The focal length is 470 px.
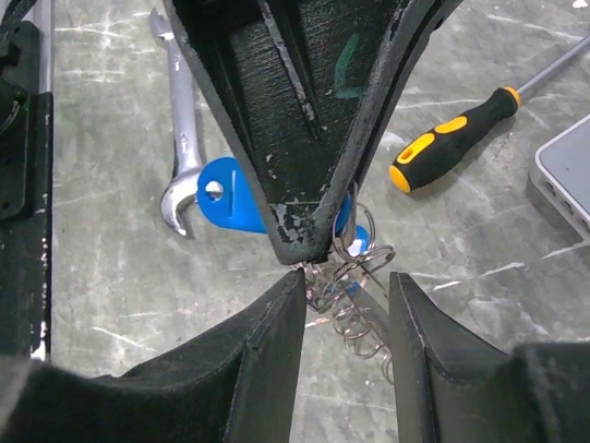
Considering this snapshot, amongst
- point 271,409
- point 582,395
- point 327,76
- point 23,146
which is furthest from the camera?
point 23,146

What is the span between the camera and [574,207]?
0.260 m

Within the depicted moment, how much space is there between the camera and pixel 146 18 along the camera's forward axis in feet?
1.467

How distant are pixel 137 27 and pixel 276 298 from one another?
1.311 ft

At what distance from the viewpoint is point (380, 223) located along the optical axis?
1.025 feet

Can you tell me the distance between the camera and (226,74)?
13.4 centimetres

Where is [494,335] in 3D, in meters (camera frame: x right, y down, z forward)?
(0.118, 0.068, 0.266)

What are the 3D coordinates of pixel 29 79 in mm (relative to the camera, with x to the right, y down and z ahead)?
(-223, -122, 440)

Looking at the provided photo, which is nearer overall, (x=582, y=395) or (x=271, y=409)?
(x=582, y=395)

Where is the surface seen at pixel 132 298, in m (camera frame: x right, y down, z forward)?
(-0.110, 0.053, 0.344)

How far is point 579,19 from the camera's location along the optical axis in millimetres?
326

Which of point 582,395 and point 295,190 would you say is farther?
point 295,190

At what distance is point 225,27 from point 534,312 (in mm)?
234

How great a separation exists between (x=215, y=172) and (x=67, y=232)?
0.274m

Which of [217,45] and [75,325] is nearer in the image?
[217,45]

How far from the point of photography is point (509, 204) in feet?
0.957

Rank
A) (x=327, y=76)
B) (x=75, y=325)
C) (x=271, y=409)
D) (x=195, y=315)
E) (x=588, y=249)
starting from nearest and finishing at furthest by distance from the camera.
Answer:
(x=271, y=409) < (x=327, y=76) < (x=588, y=249) < (x=195, y=315) < (x=75, y=325)

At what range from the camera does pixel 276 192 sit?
0.444 ft

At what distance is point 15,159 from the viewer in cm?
40.6

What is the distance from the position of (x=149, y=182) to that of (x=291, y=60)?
0.276 metres

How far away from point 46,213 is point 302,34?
328 mm

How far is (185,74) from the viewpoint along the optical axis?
401 mm

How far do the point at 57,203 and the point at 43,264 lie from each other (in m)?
0.049
